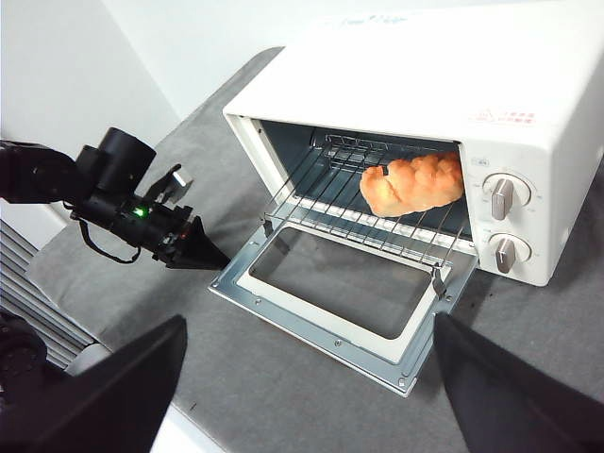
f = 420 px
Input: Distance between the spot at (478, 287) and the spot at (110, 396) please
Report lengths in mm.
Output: 445 mm
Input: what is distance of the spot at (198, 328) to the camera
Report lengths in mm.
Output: 569 mm
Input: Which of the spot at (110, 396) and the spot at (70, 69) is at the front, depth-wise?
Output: The spot at (110, 396)
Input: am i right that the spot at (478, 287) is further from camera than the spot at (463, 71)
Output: Yes
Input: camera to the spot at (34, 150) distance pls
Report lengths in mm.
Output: 435 mm
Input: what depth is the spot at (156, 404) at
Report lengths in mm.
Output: 103 mm
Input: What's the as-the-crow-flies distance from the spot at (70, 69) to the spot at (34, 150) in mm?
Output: 1086 mm
